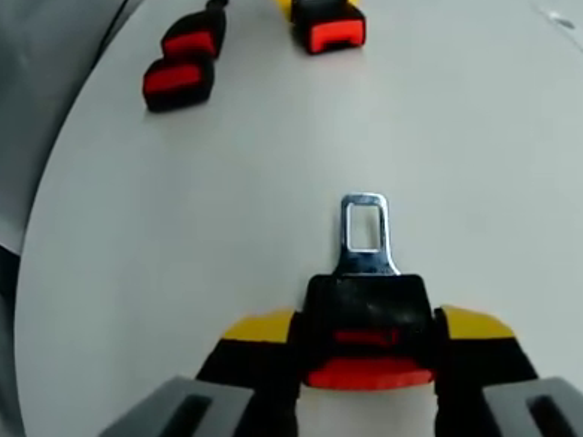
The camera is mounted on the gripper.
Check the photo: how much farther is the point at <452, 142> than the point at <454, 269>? around 34 mm
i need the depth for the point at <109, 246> around 167 mm
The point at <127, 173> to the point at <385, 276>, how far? around 172 mm
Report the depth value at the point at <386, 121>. around 184 mm
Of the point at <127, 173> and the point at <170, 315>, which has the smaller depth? the point at <170, 315>
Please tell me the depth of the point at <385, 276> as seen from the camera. around 120 mm
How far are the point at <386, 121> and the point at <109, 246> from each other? around 189 mm
